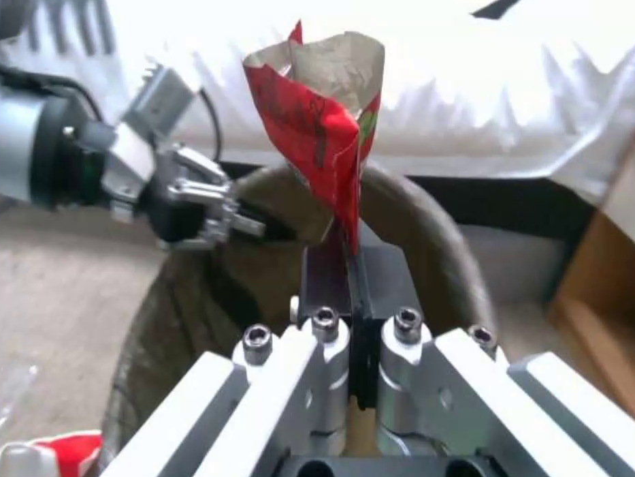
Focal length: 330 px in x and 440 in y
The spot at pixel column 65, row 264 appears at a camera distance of 0.843m.
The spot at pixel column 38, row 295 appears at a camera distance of 0.770m.
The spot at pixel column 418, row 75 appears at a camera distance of 0.656m.
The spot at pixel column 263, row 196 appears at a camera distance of 0.334m.
